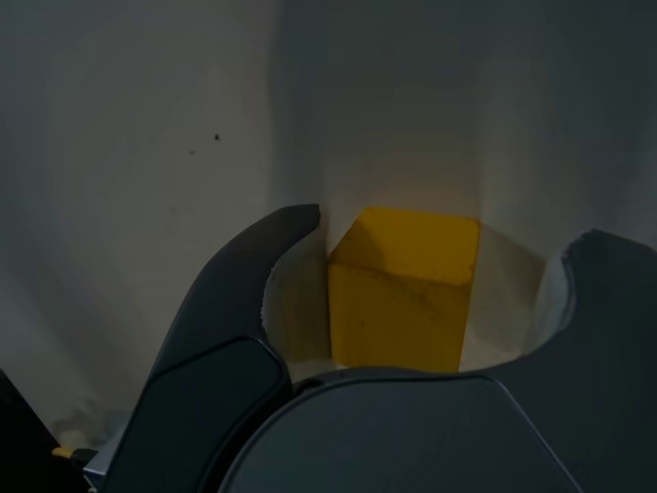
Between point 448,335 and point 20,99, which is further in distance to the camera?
point 20,99

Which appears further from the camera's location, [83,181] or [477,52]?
[83,181]

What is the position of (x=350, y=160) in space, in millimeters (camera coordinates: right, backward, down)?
(9, -143, -31)

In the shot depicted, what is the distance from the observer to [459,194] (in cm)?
13.4

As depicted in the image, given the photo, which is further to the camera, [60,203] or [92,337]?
[92,337]

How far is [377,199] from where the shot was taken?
0.478 feet

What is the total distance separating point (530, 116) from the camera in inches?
4.52

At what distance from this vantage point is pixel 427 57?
0.118m

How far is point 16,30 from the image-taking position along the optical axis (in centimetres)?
17.7

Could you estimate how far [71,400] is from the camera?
0.348 metres

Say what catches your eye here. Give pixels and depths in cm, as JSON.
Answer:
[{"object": "cube", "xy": [406, 291], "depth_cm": 10.7}]

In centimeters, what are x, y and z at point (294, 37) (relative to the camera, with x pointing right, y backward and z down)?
(-1.0, -13.1, -6.9)

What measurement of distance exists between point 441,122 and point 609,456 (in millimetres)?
100

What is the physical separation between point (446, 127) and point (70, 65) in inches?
6.43

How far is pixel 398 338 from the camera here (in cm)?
11.3

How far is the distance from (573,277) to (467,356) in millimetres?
100

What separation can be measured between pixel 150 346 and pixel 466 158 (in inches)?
8.79

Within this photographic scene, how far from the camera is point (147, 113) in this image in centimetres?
16.9
